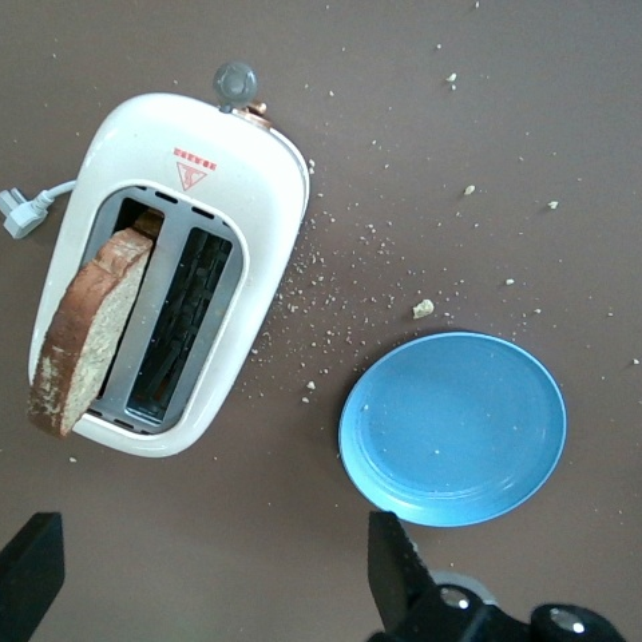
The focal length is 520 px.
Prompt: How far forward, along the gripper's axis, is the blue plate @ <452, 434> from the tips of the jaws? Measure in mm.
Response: About 315 mm.

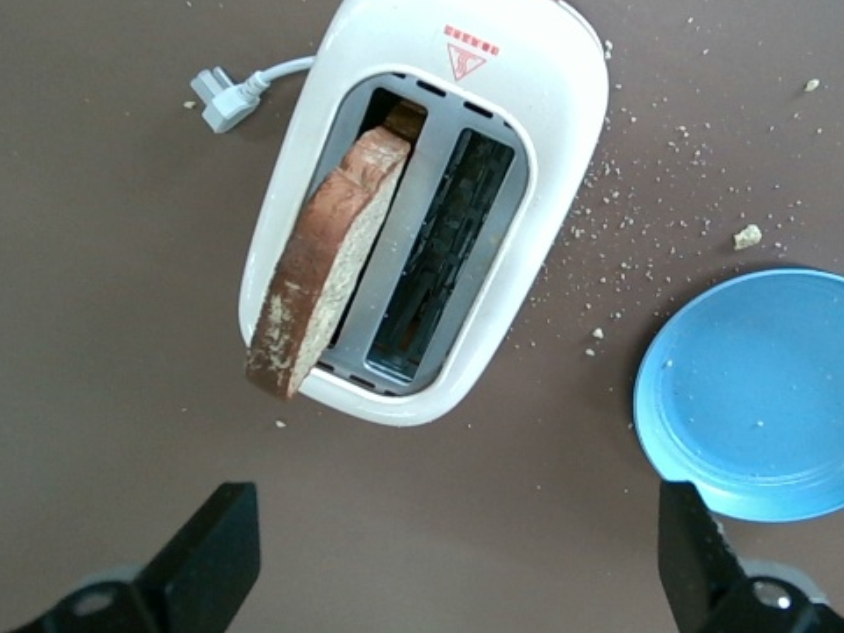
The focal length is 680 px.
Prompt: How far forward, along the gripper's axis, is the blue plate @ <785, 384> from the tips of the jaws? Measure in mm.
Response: About 312 mm.

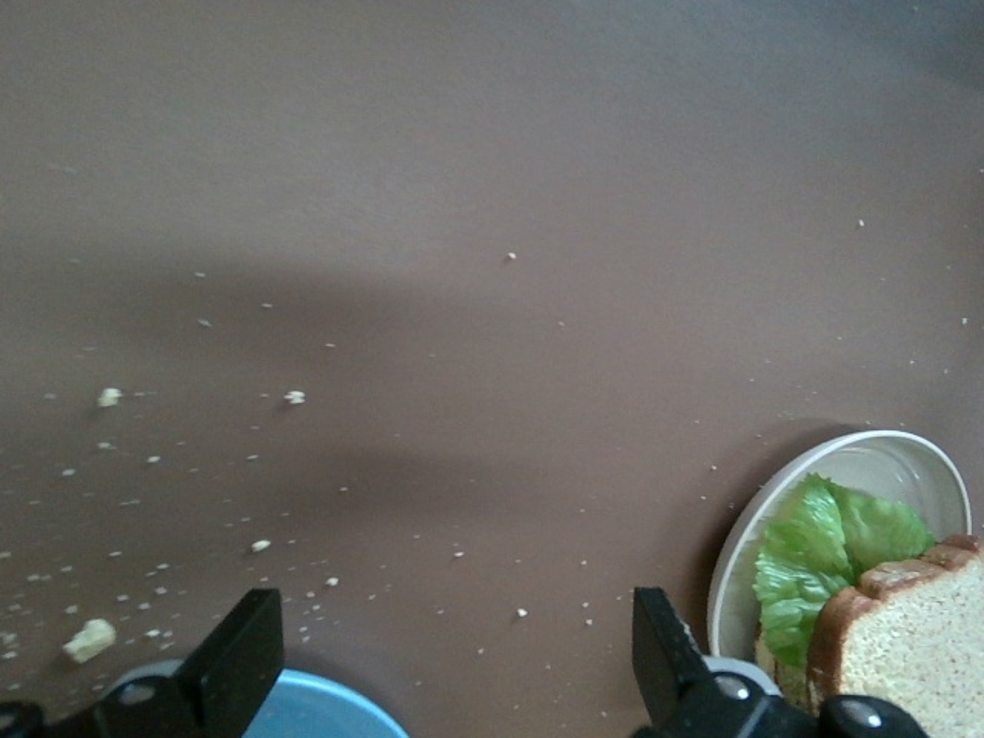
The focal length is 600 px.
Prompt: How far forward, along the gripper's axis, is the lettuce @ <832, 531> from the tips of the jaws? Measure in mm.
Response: About 171 mm.

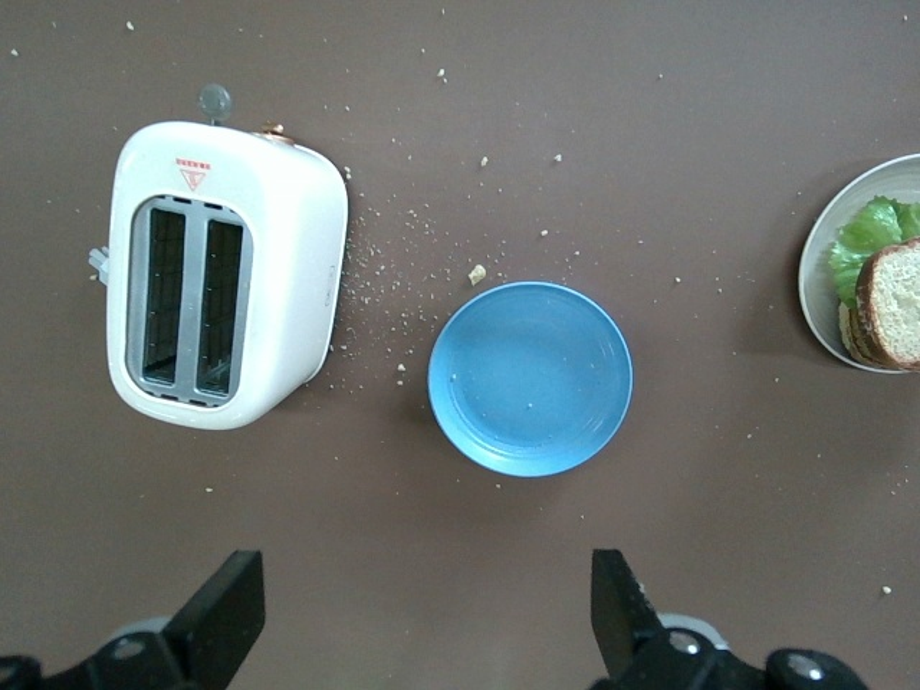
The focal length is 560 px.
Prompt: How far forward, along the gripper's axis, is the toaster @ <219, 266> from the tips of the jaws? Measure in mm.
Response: About 253 mm.

